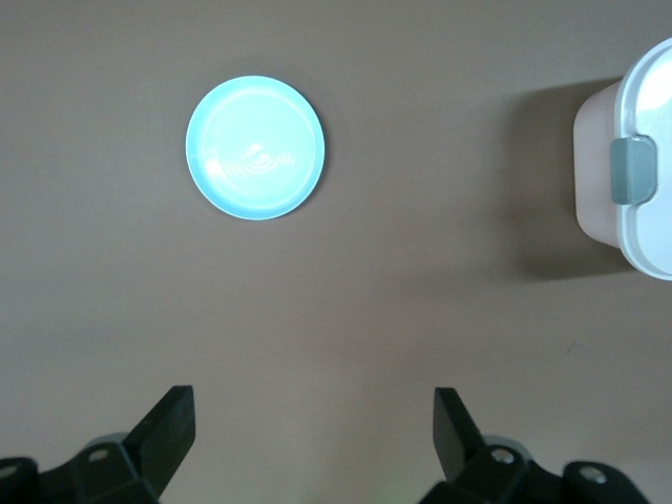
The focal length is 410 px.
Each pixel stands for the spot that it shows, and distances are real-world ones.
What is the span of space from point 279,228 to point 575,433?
21.22 inches

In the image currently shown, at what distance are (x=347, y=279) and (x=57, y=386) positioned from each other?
48.0 centimetres

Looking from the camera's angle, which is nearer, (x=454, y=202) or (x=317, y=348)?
(x=454, y=202)

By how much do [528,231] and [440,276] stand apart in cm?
13.5

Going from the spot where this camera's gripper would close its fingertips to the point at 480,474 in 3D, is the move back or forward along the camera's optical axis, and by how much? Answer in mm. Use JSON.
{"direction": "back", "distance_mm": 66}

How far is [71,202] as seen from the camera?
57.3 cm

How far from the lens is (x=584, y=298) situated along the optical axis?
0.574 meters

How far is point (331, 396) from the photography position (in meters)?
0.612

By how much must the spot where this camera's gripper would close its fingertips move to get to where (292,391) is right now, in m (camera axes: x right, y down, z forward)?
(-0.060, 0.141, 0.448)

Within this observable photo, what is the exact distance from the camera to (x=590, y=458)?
617 mm

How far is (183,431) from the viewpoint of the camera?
0.468 feet

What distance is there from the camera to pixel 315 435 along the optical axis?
62.4 centimetres

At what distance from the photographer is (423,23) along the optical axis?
0.519m

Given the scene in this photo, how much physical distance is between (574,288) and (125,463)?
23.95 inches

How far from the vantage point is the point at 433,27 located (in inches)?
20.45

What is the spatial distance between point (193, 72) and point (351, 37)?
213 mm

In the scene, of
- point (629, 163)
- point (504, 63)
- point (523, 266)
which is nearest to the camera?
point (629, 163)

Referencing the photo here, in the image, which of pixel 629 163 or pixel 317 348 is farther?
pixel 317 348

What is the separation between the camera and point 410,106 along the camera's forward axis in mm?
537

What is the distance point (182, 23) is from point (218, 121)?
0.133 meters

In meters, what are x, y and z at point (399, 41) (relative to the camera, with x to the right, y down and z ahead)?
(0.078, -0.278, 0.524)

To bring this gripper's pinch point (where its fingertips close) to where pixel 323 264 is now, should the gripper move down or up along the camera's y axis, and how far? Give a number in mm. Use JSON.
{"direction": "up", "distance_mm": 52}

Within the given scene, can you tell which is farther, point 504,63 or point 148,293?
point 148,293

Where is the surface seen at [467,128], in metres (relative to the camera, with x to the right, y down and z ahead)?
(0.171, -0.170, 0.540)

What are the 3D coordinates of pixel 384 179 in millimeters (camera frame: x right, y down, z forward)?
(62, -105, 555)

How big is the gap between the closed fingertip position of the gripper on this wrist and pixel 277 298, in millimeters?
431

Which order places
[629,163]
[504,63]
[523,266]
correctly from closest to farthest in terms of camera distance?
[629,163] < [504,63] < [523,266]
